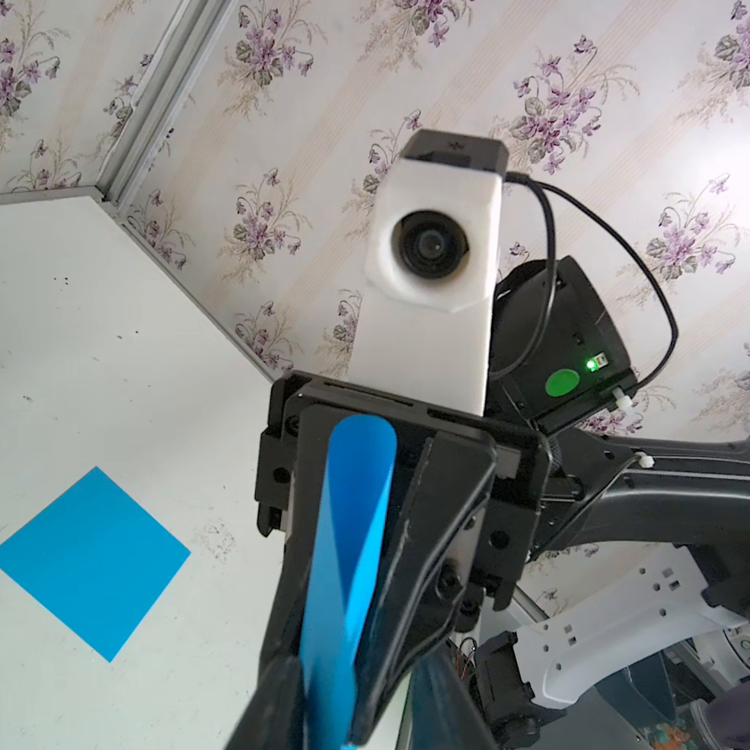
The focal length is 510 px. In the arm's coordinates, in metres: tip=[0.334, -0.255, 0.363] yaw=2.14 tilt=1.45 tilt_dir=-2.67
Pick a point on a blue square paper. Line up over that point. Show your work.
Blue square paper: at (90, 557)
Going straight down, the gripper lands: below the image
Error right in the image ≈ -0.008 m
Error up in the image ≈ 0.226 m
Image right, in the arm's axes = (cos(yaw), sin(yaw)) = (cos(2.14), sin(2.14)) = (-0.539, 0.842)
Image up, in the arm's axes = (-sin(yaw), cos(yaw)) = (-0.842, -0.539)
Move = error right × image right + error up × image up = -0.008 × (-0.539, 0.842) + 0.226 × (-0.842, -0.539) = (-0.186, -0.129) m
Goal = tip + move = (0.334, -0.255) + (-0.186, -0.129) = (0.148, -0.384) m
Length of the move = √((-0.186)² + (-0.129)²) = 0.226 m
Lined up to begin with (within 0.02 m)? 0.226 ≥ 0.02, so no
